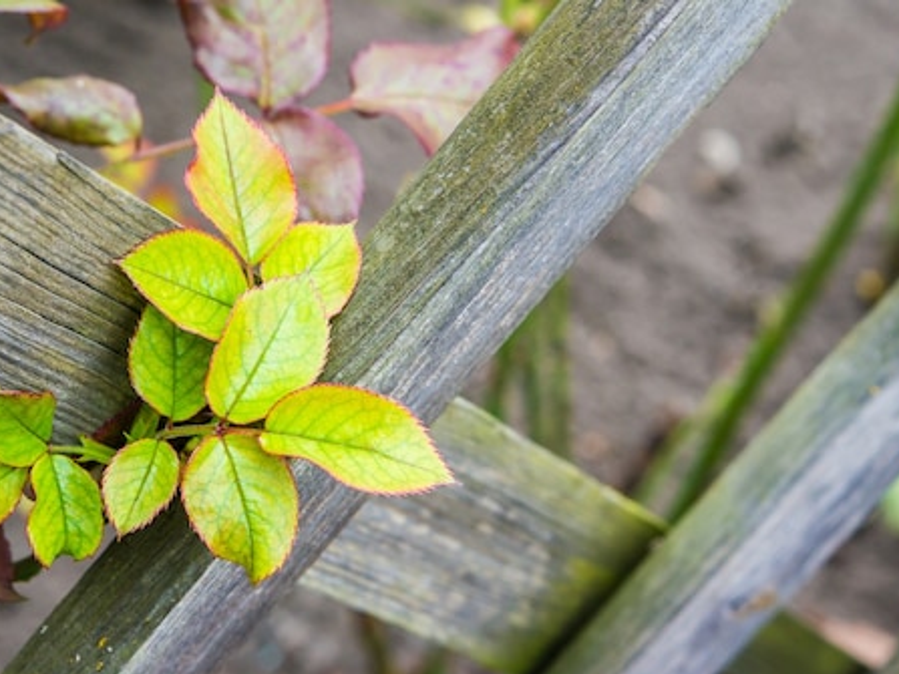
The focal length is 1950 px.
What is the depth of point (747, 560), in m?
0.470
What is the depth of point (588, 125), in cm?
37.0
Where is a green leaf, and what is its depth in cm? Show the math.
Location: (356, 439)
Opposite edges: (268, 413), (453, 479)
Span in the image = √((453 - 268)² + (479 - 413)²) = 196 px
Physical span ≈ 3.6 cm
Depth = focal length · physical span / span in the image = 1950 · 3.6 / 196 = 35.8 cm
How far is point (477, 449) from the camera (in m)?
0.435
